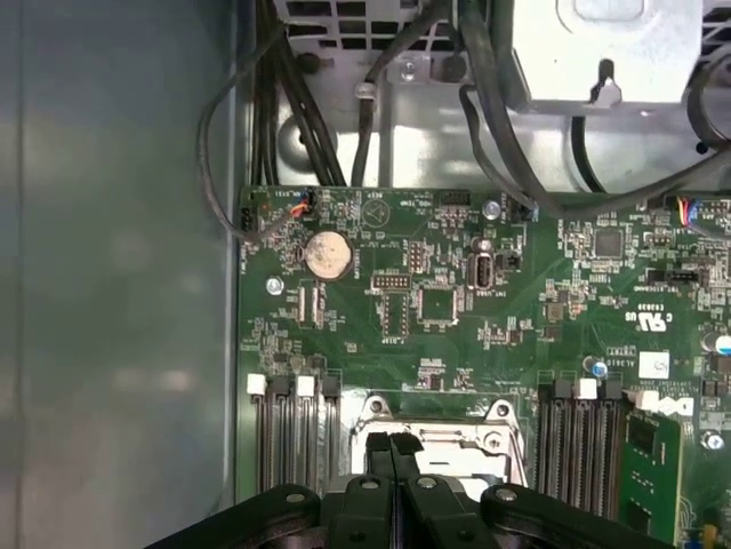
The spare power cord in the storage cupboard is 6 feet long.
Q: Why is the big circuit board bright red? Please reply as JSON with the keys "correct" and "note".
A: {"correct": false, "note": "The big circuit board is green, not red."}
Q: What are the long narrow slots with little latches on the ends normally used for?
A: They normally hold memory modules for a computer.
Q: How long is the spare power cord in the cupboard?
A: 6 feet
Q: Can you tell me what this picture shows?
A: A black gripper reaches over a green computer circuit board inside a metal case, with dark cables running along the top.
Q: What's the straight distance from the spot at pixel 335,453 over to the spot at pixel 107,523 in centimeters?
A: About 10.5cm.
